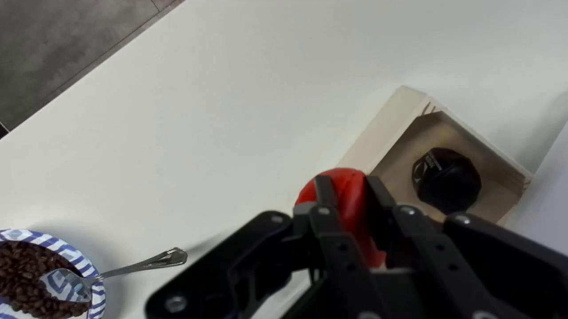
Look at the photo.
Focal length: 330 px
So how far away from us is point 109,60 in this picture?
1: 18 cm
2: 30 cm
2
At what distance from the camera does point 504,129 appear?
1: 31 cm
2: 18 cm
1
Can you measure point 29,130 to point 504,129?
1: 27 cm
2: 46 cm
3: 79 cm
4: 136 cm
2
